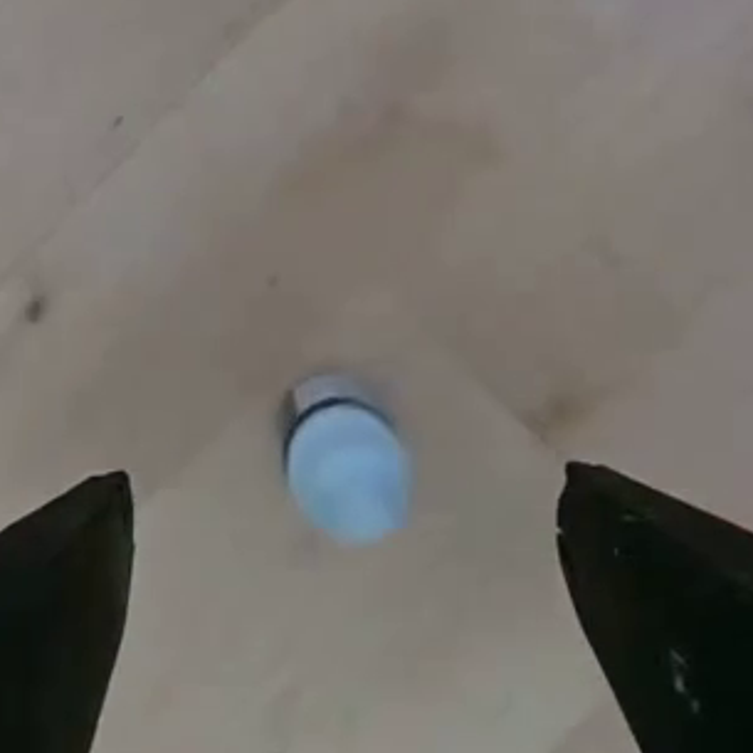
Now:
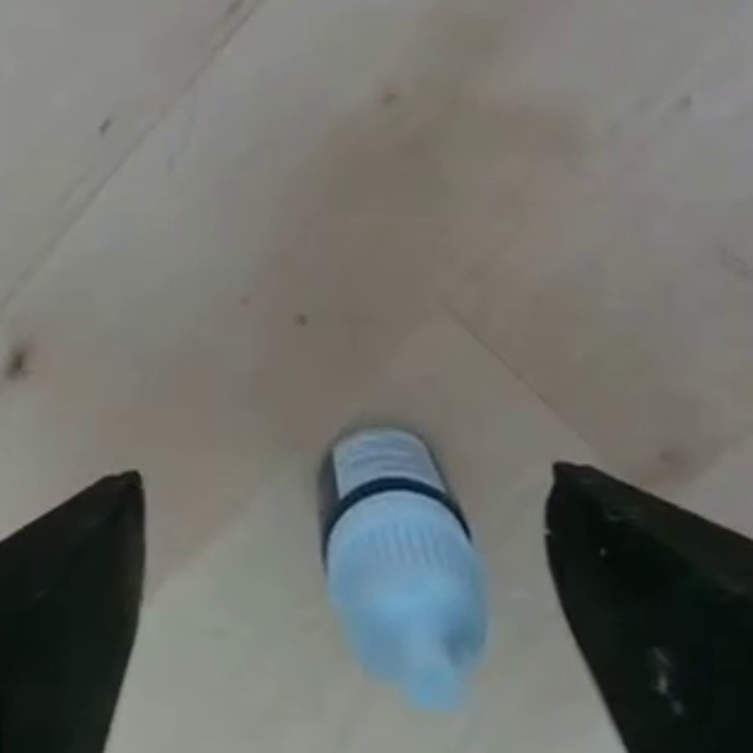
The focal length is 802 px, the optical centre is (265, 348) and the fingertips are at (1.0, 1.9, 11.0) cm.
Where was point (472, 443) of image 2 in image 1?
[404, 389]
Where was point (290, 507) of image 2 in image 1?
[256, 437]
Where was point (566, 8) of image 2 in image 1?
[486, 52]
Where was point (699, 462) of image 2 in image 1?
[580, 412]
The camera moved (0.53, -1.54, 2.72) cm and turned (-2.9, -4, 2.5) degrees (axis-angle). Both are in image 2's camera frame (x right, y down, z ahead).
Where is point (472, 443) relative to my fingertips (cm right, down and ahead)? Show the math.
In image 1: (404, 389)
Lens distortion: small
With the camera's turn undone = (404, 389) rotated by (2.9, 4, -2.5) degrees = (463, 341)
Parallax in y = 341 - 443 = -102 px
Pixels from centre = 341 - 348 = -7 px
Depth = (focal length · move down - pixels from centre · move ahead) / parallax = (802 · (-1.54) - (-7) · 2.72) / (-102) = (-1235.08 - (-19.04)) / (-102) = -1216.04 / (-102) = 11.9 cm
Right of the camera = (x - centre x) · depth / focal length = (472 - 265) · 11.9 / 802 = 3.1 cm
Down from the camera = (y - centre y) · depth / focal length = (443 - 348) · 11.9 / 802 = 1.4 cm
Offset = (right, down, depth) - fingertips = (3.1, 1.4, 11.9) - (1.0, 1.9, 11.0) = (2.1, -0.5, 0.9) cm
If I closed now, would that point be between the fingertips? maybe
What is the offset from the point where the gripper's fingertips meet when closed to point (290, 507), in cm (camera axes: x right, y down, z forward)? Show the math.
In image 1: (256, 437)
Lens distortion: small
With the camera's turn undone = (256, 437) rotated by (2.9, 4, -2.5) degrees = (315, 395)
Parallax in y = 395 - 507 = -112 px
Pixels from centre = 395 - 348 = 47 px
Depth = (focal length · move down - pixels from centre · move ahead) / parallax = (802 · (-1.54) - 47 · 2.72) / (-112) = (-1235.08 - 127.84) / (-112) = -1362.92 / (-112) = 12.2 cm
Right of the camera = (x - centre x) · depth / focal length = (290 - 265) · 12.2 / 802 = 0.4 cm
Down from the camera = (y - centre y) · depth / focal length = (507 - 348) · 12.2 / 802 = 2.4 cm
Offset = (right, down, depth) - fingertips = (0.4, 2.4, 12.2) - (1.0, 1.9, 11.0) = (-0.6, 0.5, 1.2) cm
If I closed now, would that point be between the fingertips? maybe
